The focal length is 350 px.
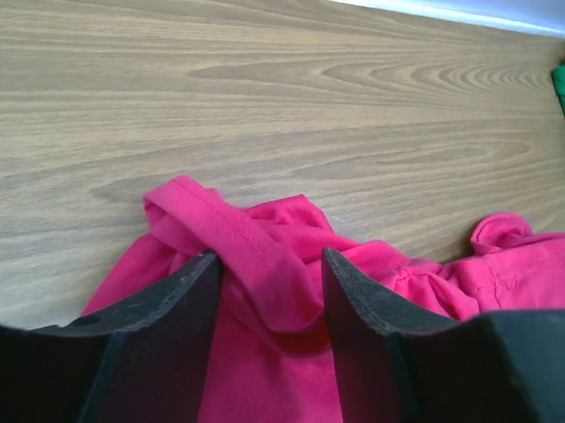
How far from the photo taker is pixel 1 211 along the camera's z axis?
0.157 meters

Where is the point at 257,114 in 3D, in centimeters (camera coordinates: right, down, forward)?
(-1.6, -6.2, 22.4)

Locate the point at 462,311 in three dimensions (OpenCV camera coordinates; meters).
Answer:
(0.101, 0.056, 0.192)

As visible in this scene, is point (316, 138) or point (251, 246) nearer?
point (251, 246)

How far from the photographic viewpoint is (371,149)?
0.842 ft

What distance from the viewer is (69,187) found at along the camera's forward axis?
17.1 cm

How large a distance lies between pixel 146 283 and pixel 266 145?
111mm

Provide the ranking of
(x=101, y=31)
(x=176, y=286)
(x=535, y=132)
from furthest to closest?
(x=535, y=132)
(x=101, y=31)
(x=176, y=286)

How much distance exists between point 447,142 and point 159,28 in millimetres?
237

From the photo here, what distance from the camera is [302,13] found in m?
0.261

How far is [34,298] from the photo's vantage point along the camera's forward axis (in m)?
0.155

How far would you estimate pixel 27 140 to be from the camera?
168 millimetres

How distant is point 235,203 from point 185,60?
94mm

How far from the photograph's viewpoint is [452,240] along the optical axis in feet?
0.885

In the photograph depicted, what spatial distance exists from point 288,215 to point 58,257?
0.368 ft

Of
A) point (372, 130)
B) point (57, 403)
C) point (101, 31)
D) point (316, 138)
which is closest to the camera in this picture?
point (57, 403)

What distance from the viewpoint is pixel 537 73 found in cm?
38.4

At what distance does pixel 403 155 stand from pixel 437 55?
0.121m

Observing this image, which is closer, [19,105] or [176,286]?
[176,286]

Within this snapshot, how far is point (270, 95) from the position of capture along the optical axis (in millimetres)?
231

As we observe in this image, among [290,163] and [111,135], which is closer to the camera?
[111,135]

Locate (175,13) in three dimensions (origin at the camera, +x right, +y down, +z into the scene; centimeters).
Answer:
(-6.7, -12.4, 21.7)

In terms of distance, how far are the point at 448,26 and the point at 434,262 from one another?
0.793 ft
